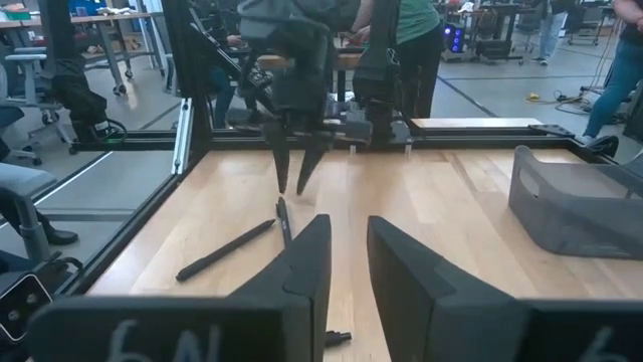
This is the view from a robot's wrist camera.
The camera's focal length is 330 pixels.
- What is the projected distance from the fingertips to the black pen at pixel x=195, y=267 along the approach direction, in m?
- roughly 0.209 m
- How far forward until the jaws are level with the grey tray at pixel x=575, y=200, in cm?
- roughly 21.4 cm
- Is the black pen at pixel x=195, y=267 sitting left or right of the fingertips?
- left
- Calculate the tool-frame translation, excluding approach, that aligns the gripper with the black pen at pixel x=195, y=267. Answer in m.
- 0.152 m left, then 0.164 m down
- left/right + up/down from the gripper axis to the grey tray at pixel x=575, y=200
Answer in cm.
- 25.5 cm right, then 8.4 cm down
